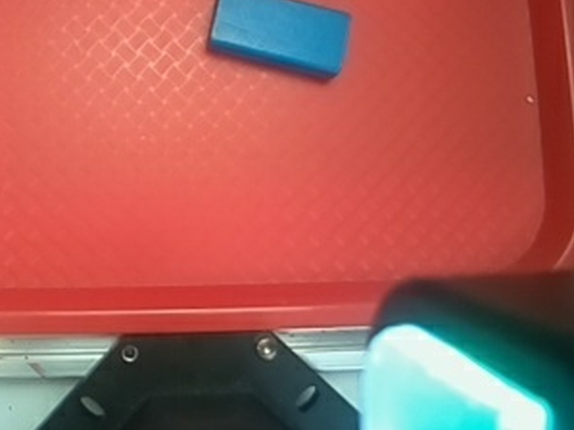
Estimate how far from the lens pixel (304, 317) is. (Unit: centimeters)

Somewhere near 28.8 cm.

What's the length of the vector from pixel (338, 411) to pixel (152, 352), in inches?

~3.2 in

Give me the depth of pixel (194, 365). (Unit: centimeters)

I'd estimate 27.4 cm.

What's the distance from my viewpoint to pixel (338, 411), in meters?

About 0.281 m.

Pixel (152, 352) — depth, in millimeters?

Around 273 mm.

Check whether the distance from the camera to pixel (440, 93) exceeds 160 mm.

Yes

